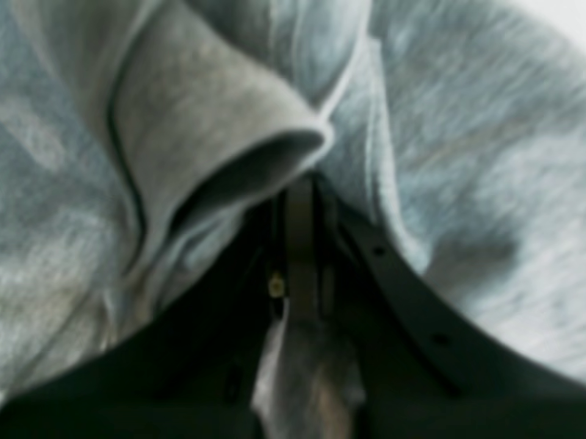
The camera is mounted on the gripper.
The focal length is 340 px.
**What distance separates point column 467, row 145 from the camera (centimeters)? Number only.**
9.5

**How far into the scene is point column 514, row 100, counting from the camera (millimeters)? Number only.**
94

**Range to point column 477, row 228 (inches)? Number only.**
3.7

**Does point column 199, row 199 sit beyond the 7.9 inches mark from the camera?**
no

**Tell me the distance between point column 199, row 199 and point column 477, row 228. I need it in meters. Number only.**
0.090

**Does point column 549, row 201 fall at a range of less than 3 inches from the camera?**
no

